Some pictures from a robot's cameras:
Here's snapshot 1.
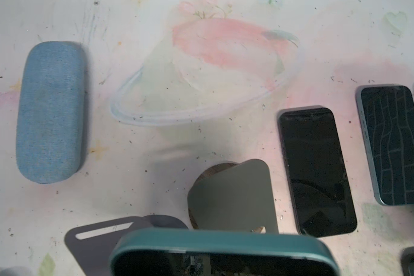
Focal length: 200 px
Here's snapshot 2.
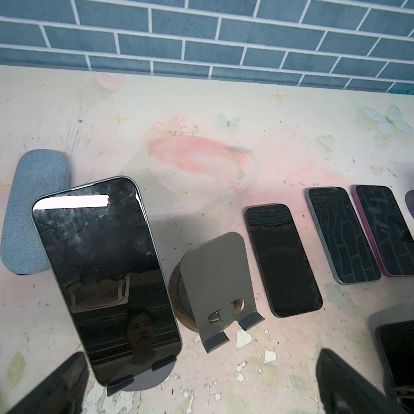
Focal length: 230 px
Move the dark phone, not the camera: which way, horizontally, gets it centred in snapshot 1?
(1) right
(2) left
(2) left
